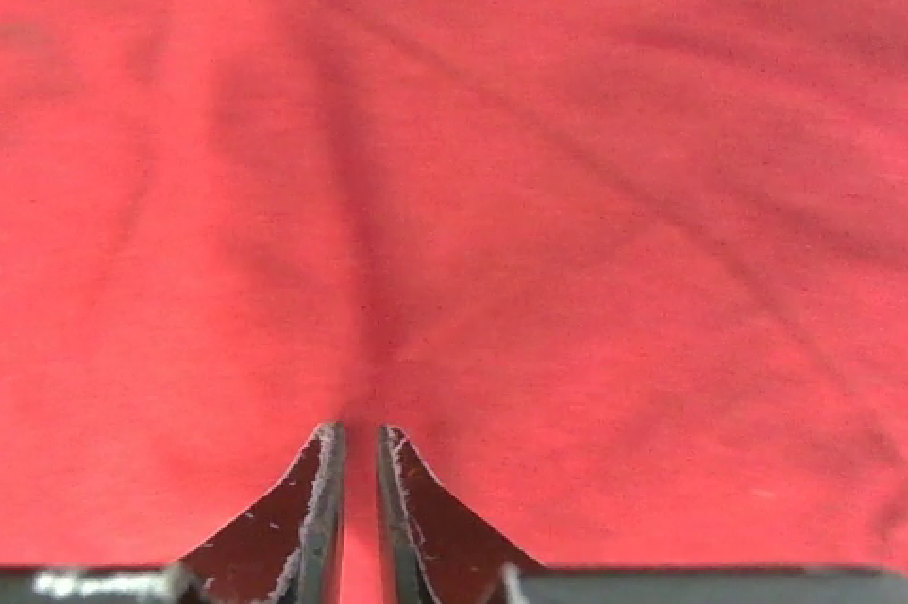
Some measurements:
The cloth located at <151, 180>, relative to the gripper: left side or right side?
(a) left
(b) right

(a) left

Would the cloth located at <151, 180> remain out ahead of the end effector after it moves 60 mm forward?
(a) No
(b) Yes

(a) No

